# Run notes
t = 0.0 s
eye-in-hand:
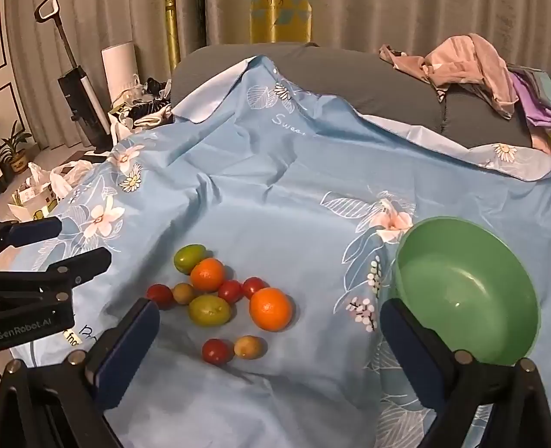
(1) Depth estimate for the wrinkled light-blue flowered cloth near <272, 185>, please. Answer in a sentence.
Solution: The camera sees the wrinkled light-blue flowered cloth near <272, 185> at a depth of 40.4 centimeters.
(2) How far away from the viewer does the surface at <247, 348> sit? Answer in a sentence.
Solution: The photo places the surface at <247, 348> at a depth of 23.4 centimeters.
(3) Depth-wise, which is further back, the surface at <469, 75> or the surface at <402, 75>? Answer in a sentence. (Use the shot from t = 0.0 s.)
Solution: Between the surface at <469, 75> and the surface at <402, 75>, the greater distance from the camera belongs to the surface at <402, 75>.
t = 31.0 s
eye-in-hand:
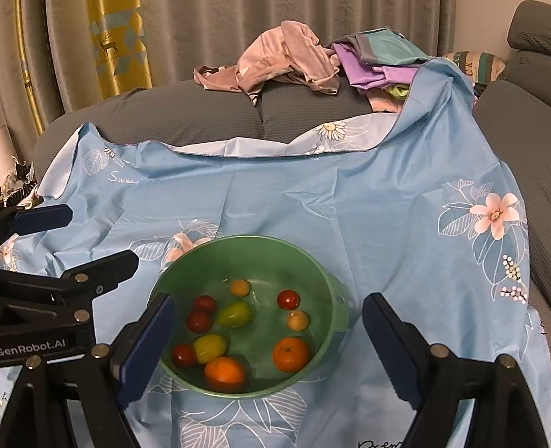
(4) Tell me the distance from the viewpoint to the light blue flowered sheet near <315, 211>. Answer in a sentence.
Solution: The distance between the lens and the light blue flowered sheet near <315, 211> is 48.5 centimeters.
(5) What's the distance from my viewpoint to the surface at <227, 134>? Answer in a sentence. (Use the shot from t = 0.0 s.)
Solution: The estimated depth of the surface at <227, 134> from the camera is 58.2 centimeters.
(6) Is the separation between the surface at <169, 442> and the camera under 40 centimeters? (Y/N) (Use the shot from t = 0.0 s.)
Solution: Y
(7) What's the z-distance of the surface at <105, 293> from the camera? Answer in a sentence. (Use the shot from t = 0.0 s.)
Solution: The surface at <105, 293> sits 28.8 centimeters from the camera.
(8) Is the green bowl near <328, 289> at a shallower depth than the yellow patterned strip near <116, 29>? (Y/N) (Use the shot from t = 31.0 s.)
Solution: Y
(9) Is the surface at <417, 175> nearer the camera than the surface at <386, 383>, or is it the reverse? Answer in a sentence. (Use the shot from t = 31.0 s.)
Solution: Between the surface at <417, 175> and the surface at <386, 383>, the one more in the foreground is the surface at <386, 383>.
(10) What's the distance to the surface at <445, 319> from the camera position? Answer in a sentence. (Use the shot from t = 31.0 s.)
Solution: The estimated depth of the surface at <445, 319> from the camera is 30.8 centimeters.
